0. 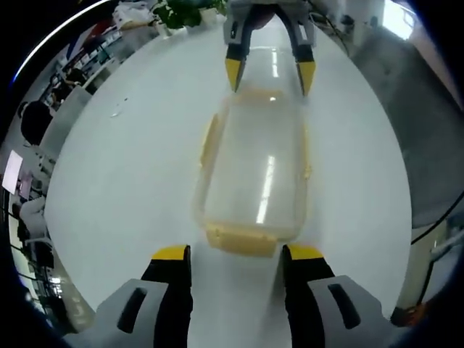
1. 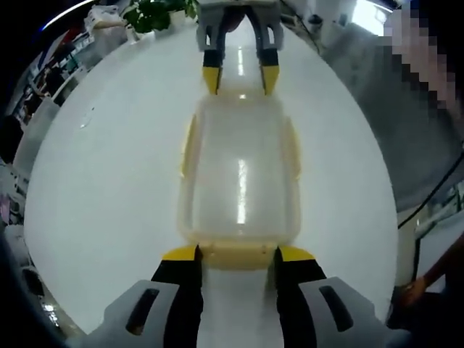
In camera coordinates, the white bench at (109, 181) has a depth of 149 mm.
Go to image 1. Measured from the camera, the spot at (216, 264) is 110 mm away.
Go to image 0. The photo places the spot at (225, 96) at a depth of 212 mm.
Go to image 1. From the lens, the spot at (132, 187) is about 146 mm away.
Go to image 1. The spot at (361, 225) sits 124 mm from the camera.
